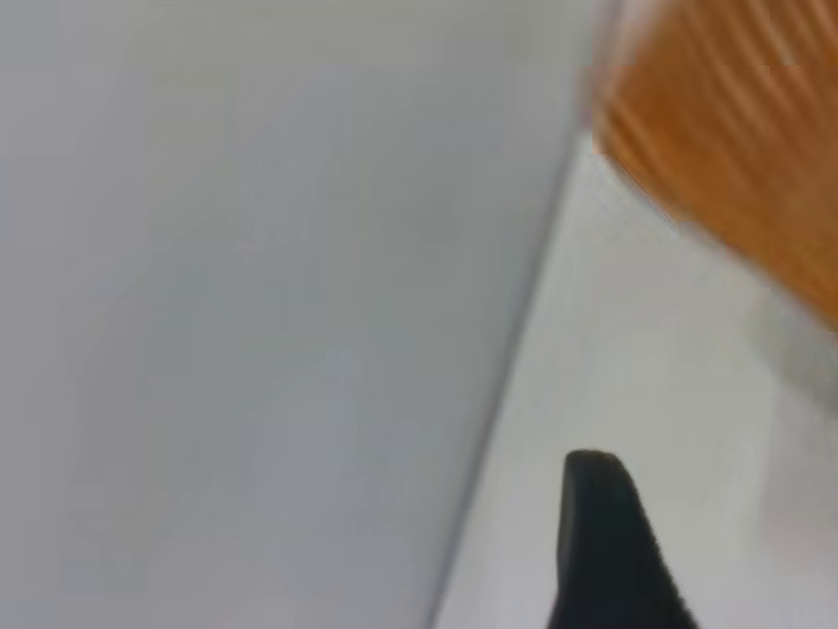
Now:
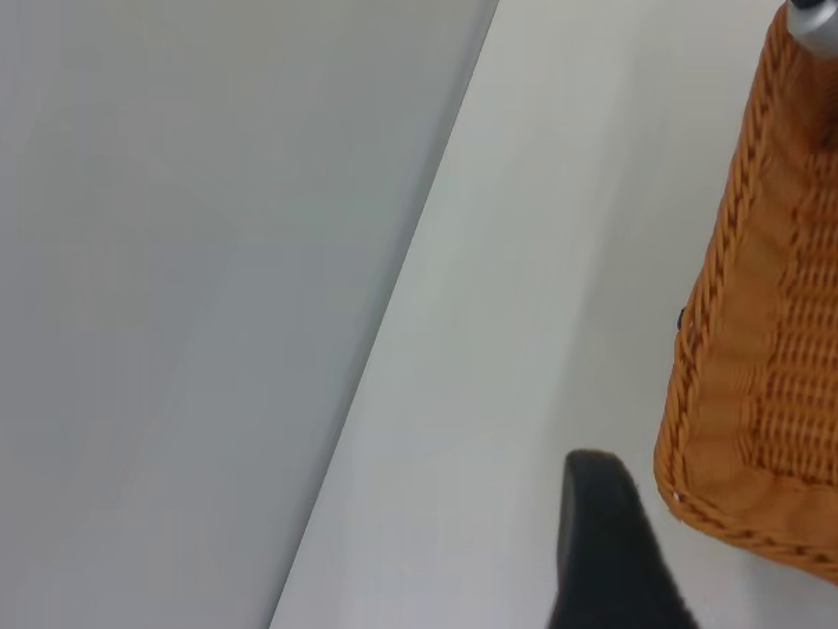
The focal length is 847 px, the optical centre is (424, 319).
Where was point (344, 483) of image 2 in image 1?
[479, 544]
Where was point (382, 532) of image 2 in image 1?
[521, 597]
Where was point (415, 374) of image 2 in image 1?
[548, 429]
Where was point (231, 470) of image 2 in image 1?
[363, 531]
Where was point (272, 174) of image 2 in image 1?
[397, 231]
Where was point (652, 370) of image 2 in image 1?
[815, 424]
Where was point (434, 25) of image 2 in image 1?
[555, 70]
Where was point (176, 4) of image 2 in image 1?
[303, 73]
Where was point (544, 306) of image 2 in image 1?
[687, 355]
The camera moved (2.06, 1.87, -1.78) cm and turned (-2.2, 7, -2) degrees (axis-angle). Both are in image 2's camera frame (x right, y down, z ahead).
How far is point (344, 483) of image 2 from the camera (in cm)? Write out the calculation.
Same point in image 1: (479, 544)
Lens distortion: small
With the camera's turn undone = (479, 544) rotated by (2.2, -7, 2) degrees = (368, 509)
Shift in y = 509 − 483 = 26 px
Pixels from centre = 509 − 319 = 190 px
Depth = (focal length × move down − pixels from centre × move ahead) / shift = (847 × 1.87 − 190 × (-1.78)) / 26 = (1583.89 − (-338.2)) / 26 = 1922.09 / 26 = 73.9 cm
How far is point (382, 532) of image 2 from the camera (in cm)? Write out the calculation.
Same point in image 1: (521, 597)
Lens distortion: small
With the camera's turn undone = (521, 597) rotated by (2.2, -7, 2) degrees = (408, 561)
Shift in y = 561 − 532 = 29 px
Pixels from centre = 561 − 319 = 242 px
Depth = (focal length × move down − pixels from centre × move ahead) / shift = (847 × 1.87 − 242 × (-1.78)) / 29 = (1583.89 − (-430.76)) / 29 = 2014.65 / 29 = 69.5 cm
